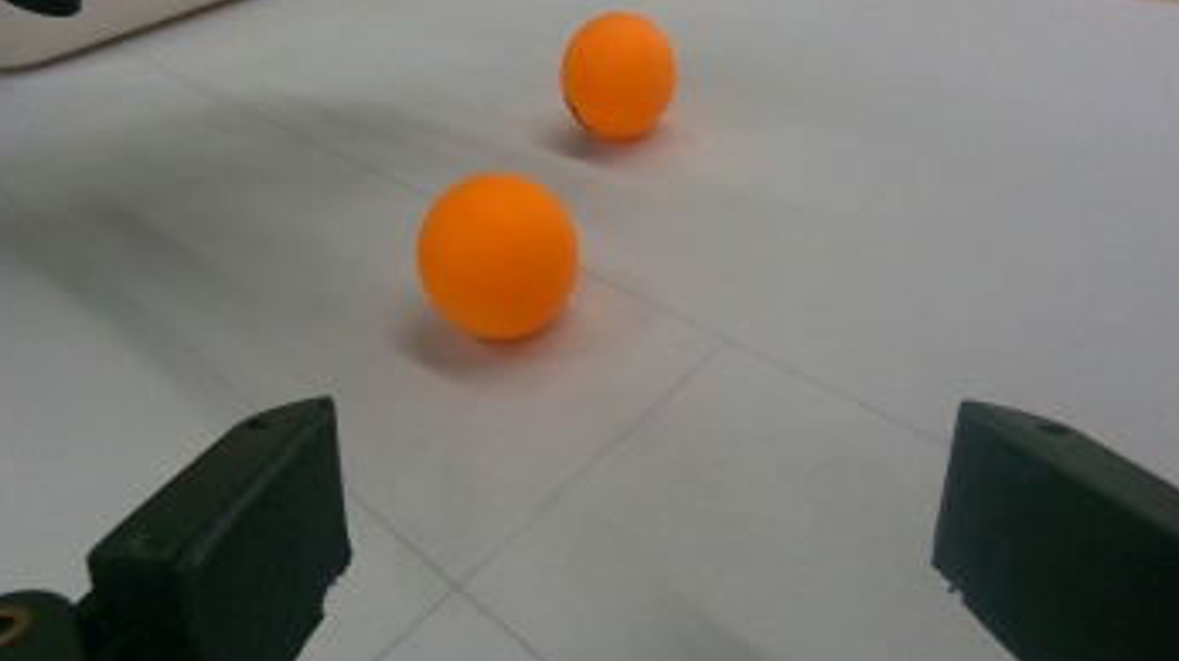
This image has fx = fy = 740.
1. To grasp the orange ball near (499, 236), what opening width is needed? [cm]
3.7
